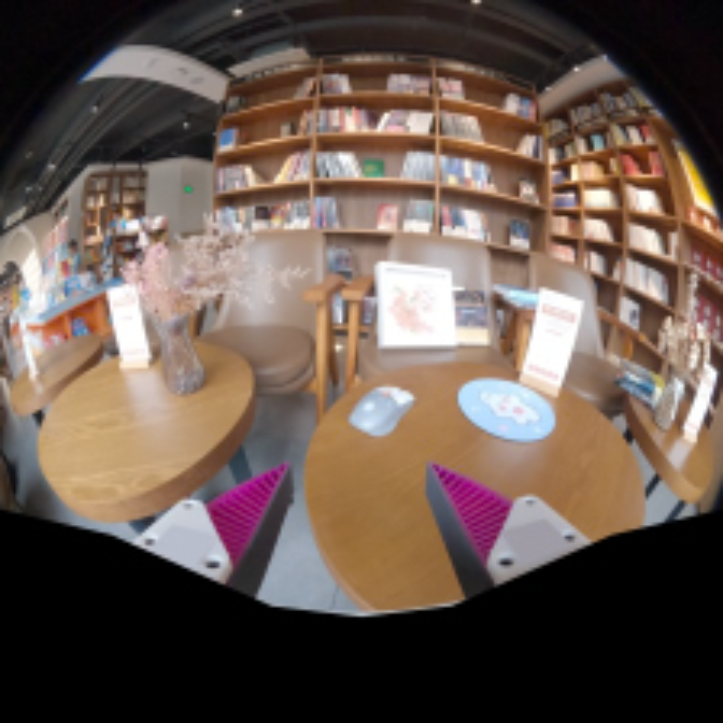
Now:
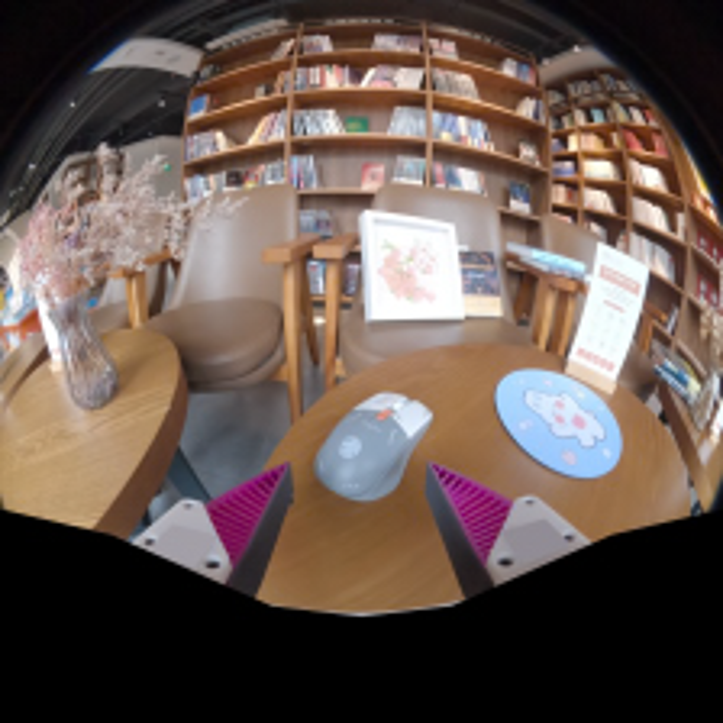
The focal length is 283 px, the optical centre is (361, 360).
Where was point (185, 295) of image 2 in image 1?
[227, 320]
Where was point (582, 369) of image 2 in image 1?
[532, 379]
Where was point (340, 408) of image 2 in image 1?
[362, 395]
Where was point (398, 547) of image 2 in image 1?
[391, 457]
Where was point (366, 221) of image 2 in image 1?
[380, 269]
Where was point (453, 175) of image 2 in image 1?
[459, 217]
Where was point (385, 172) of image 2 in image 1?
[398, 214]
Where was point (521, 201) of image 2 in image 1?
[521, 238]
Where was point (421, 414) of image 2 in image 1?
[407, 396]
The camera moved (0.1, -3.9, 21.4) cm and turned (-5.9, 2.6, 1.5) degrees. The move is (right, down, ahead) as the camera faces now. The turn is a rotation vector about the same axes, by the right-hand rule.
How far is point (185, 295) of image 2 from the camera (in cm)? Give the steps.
Match in image 1: (227, 320)
Lens distortion: too large to triangulate
Estimated depth: about 87.2 cm
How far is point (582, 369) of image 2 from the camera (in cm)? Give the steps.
Match in image 1: (532, 379)
Lens distortion: too large to triangulate
Estimated depth: about 34.8 cm
